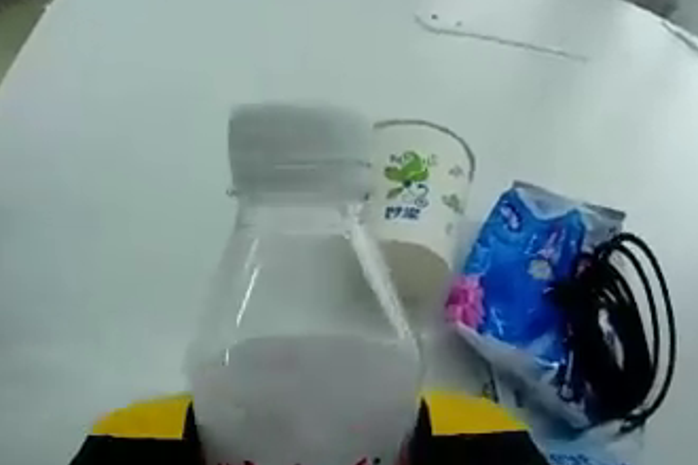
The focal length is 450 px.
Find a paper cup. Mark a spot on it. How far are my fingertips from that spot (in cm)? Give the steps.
Where the fingertips would meet: pixel (301, 374), depth: about 12.4 cm
Paper cup: pixel (419, 157), depth: about 22.7 cm
Ahead = object depth - fingertip depth = 22.7 - 12.4 = 10.3 cm
Right of the fingertips: about 6.0 cm
Down from the fingertips: about -7.4 cm
Straight-line distance = sqrt(ahead^2 + right^2 + down^2) = sqrt(10.3^2 + 6.0^2 + (-7.4)^2) = 14.0 cm
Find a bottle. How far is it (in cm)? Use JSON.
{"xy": [303, 358], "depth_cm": 7.8}
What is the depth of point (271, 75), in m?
0.369
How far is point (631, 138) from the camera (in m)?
0.428
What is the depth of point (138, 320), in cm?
20.4
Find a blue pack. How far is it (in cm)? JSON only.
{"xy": [538, 231], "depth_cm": 26.0}
